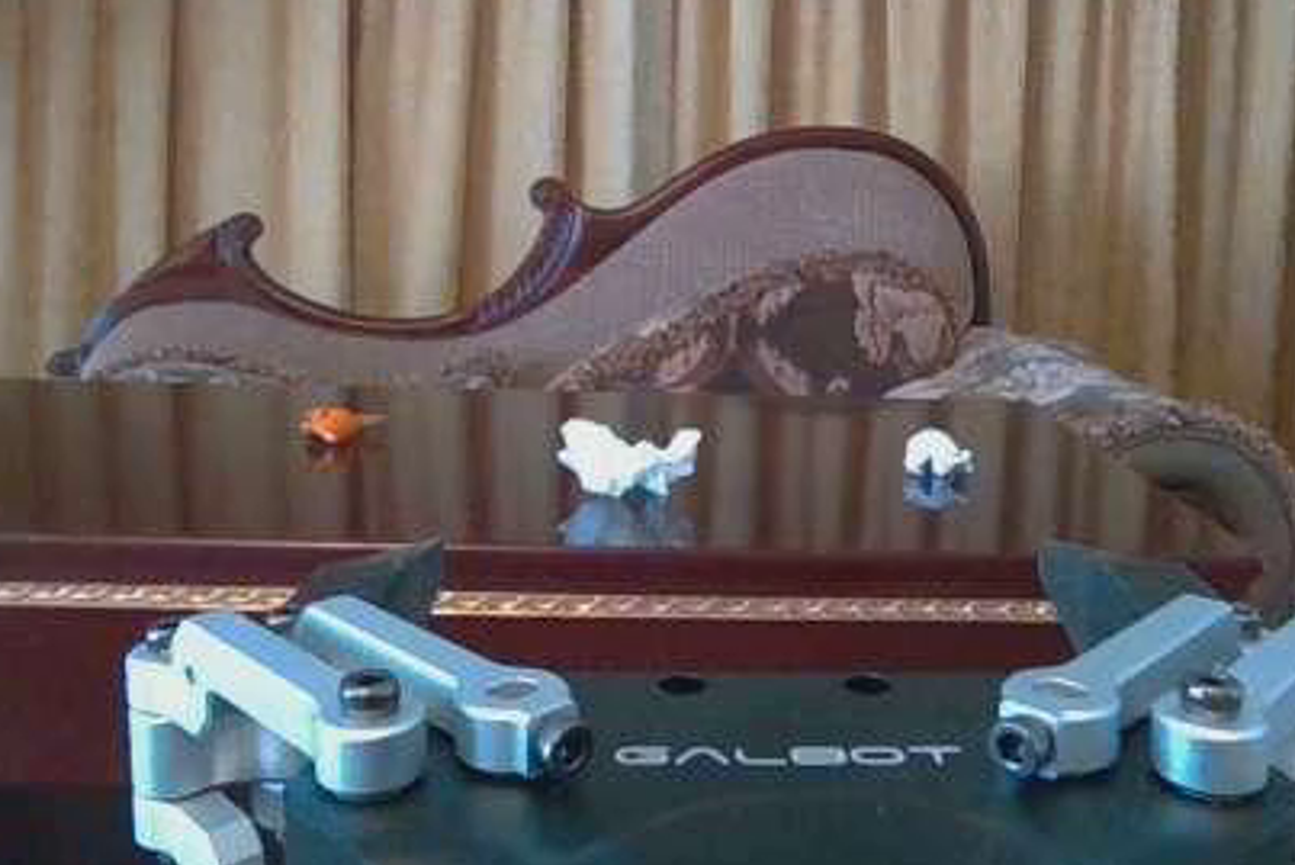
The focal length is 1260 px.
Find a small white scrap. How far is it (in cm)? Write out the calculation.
Location: (615, 467)
Endpoints: (557, 454), (692, 466)
Size in the image = √((692 - 557)² + (466 - 454)²) = 136 px
True size ≈ 8.6 cm
Distance = focal length × true size / size in the image = 1260 × 8.6 / 136 = 79.7 cm
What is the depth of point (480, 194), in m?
2.85
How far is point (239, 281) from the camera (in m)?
2.29
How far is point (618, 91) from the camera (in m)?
2.77
